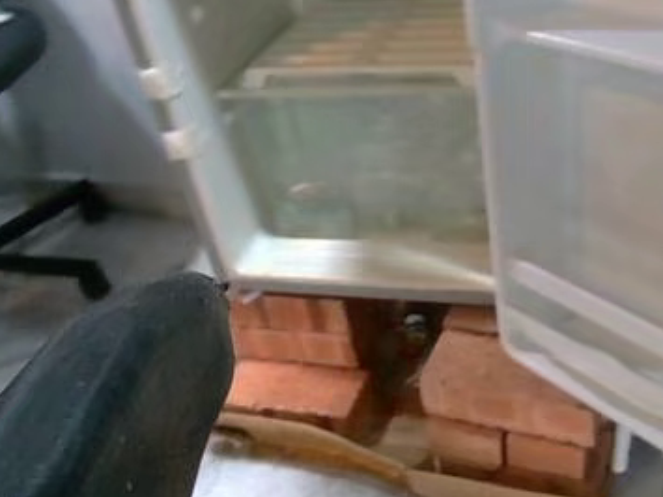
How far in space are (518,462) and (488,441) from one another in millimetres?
43

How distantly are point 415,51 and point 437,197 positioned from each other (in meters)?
0.178

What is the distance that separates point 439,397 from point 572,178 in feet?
1.194

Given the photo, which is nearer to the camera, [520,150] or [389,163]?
[520,150]

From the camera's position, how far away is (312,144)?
97.3cm

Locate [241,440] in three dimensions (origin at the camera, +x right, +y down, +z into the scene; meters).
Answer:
(-0.124, 0.270, 1.093)

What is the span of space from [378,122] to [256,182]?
0.681 feet

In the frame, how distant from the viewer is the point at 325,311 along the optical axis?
1044 mm

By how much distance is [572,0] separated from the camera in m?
0.527

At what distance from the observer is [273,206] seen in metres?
1.063

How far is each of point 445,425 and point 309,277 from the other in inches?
10.21

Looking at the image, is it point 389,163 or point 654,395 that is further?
point 389,163

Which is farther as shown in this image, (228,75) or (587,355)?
(228,75)

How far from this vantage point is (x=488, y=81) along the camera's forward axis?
606 millimetres

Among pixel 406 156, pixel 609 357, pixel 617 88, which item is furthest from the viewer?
pixel 406 156

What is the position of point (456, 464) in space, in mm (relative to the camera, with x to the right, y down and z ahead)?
(152, 261, 907)

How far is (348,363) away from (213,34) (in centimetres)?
47.4

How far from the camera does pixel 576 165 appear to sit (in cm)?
59.8

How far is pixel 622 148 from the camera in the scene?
556 millimetres

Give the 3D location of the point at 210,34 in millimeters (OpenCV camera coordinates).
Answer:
(-142, -255, 944)

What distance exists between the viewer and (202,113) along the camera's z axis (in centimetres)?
94.7

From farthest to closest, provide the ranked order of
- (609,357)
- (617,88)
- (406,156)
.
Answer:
1. (406,156)
2. (609,357)
3. (617,88)

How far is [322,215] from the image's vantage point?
3.400ft
